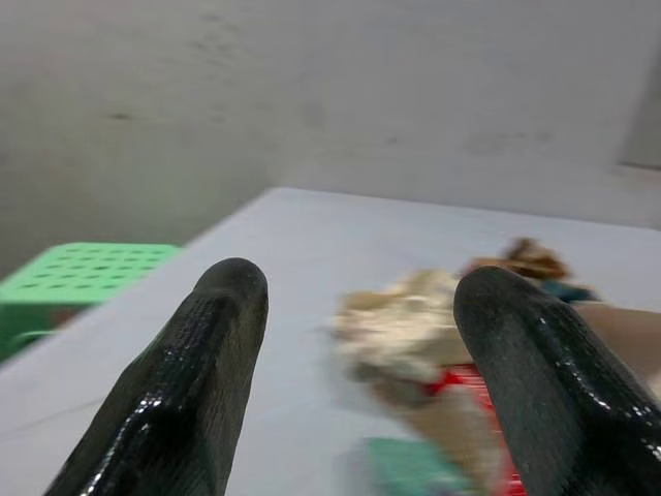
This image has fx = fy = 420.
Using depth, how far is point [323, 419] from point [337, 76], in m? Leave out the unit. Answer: 0.740
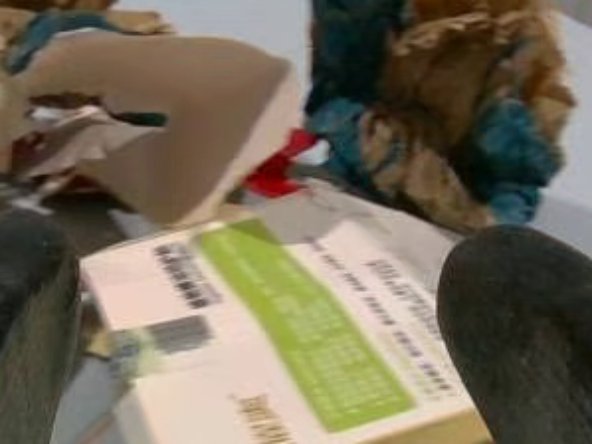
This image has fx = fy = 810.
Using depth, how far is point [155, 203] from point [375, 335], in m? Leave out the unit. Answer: 0.097
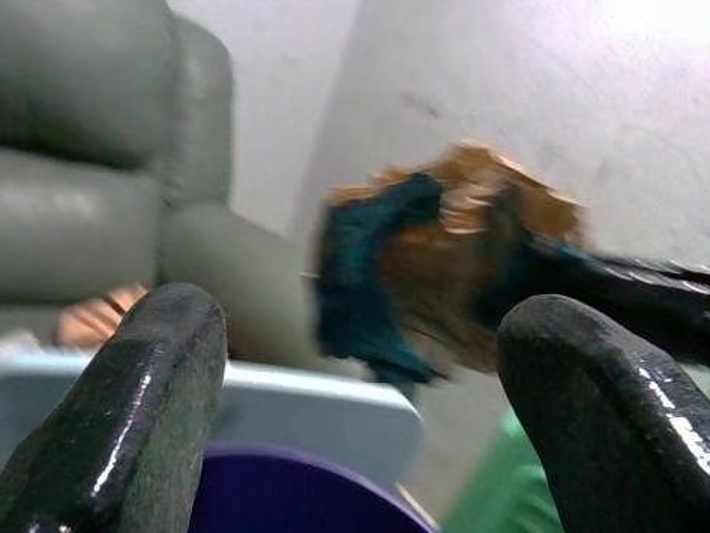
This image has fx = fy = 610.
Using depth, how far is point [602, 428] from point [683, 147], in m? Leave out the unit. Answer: 1.007
